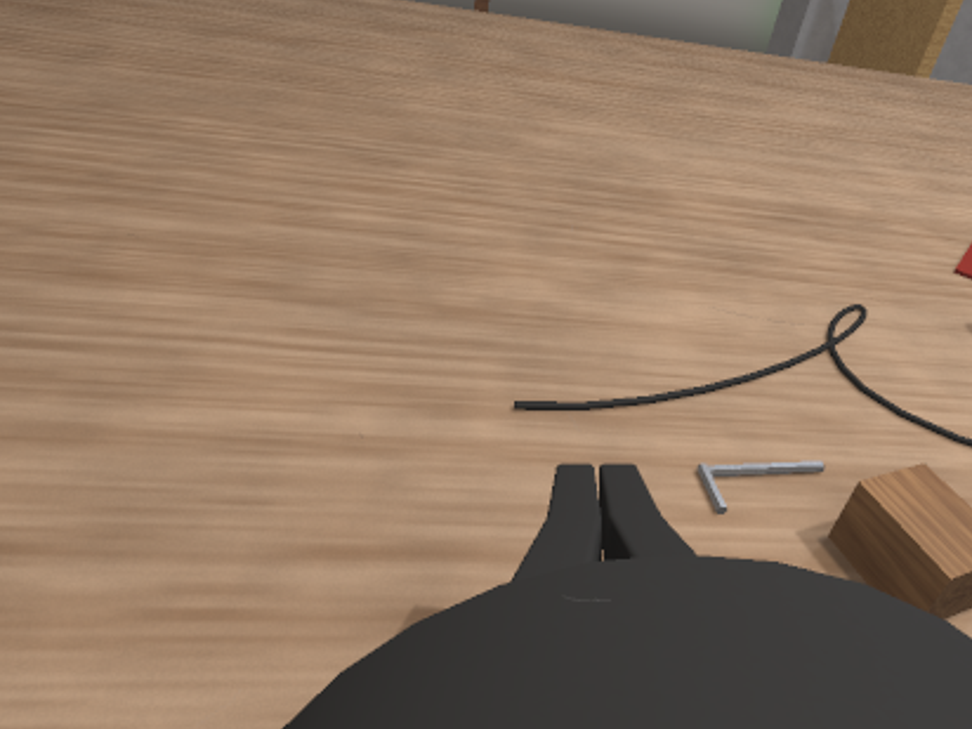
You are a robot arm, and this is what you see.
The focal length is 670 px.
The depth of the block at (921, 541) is 19.7cm.
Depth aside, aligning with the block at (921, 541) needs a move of 9.9cm right and 3.0cm down.
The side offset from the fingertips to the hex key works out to 6.1cm right.
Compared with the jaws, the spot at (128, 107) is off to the left.
